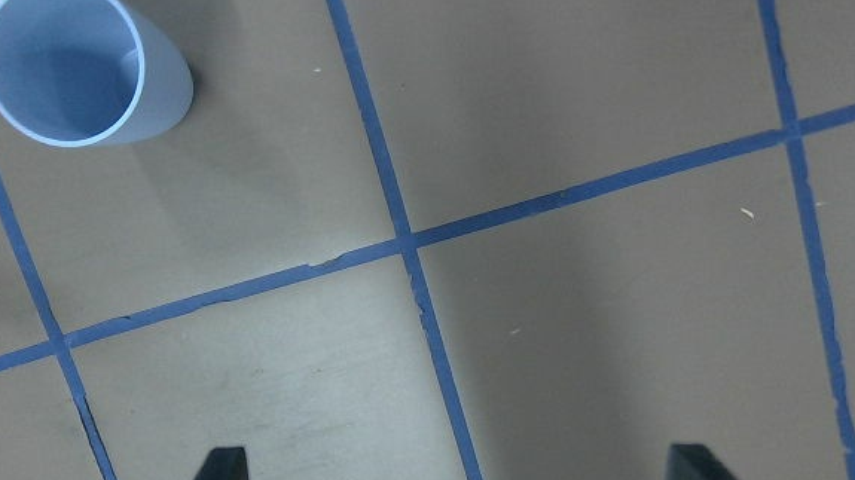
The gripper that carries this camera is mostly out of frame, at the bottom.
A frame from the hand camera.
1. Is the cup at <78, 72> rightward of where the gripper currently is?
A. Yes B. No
B
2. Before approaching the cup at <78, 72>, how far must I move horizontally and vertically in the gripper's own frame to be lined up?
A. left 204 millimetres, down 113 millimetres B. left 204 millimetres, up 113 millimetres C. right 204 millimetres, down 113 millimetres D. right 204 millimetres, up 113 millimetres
B
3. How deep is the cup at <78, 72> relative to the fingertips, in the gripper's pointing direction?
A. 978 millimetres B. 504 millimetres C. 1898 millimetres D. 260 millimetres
D
